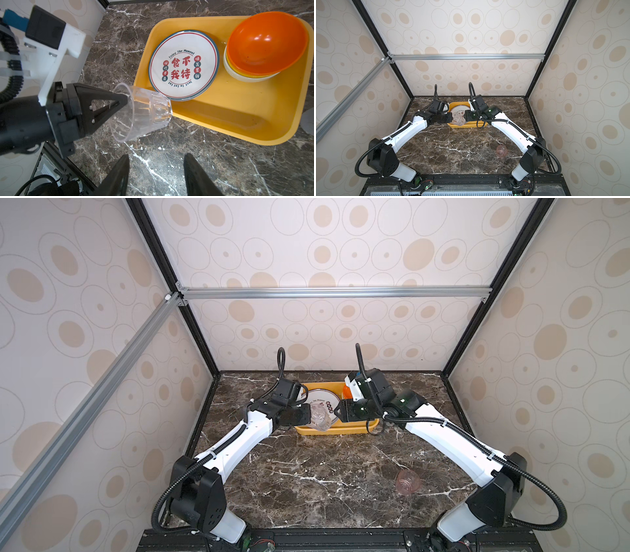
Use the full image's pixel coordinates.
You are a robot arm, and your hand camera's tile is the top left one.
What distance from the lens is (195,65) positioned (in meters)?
0.309

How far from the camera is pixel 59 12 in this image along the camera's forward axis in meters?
0.474

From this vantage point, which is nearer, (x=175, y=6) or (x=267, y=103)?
(x=267, y=103)

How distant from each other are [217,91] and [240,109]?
6.7cm

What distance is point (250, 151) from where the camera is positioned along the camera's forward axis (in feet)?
0.842

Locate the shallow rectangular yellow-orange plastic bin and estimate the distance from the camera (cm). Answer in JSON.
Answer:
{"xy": [238, 119], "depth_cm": 27.4}

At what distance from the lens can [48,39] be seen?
4.58 inches

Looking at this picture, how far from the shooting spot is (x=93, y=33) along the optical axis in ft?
2.005

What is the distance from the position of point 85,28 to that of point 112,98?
0.602m

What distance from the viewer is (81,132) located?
147mm

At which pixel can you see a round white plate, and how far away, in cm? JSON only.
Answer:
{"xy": [183, 66], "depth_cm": 32.4}

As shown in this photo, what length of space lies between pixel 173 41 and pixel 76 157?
570 mm

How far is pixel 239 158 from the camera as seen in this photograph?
0.858 ft

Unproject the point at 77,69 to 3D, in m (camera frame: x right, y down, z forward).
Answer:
(-0.427, -0.139, 0.589)

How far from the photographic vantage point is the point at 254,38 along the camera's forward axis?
22.8cm

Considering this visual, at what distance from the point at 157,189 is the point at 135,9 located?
2.119ft

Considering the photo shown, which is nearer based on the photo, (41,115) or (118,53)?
(41,115)

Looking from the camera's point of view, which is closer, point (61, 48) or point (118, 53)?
point (61, 48)

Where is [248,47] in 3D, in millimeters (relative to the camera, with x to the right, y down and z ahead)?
(196, -100, 236)
